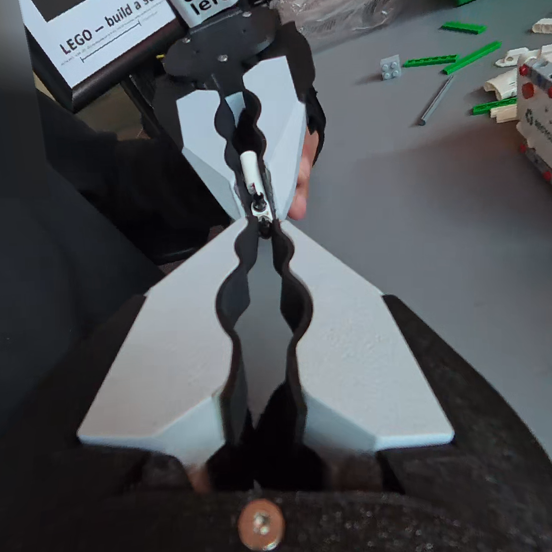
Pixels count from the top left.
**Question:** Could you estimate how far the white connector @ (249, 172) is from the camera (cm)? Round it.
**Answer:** About 16 cm from the camera.

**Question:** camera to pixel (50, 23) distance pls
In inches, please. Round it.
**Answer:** It's about 17 in away.

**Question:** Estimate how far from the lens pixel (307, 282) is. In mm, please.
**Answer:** Roughly 100 mm.

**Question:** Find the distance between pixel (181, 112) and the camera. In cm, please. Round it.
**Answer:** 20 cm or so.

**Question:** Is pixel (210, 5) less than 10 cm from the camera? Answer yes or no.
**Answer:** no

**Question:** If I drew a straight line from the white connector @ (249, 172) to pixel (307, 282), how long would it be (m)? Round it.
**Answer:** They're about 0.08 m apart.

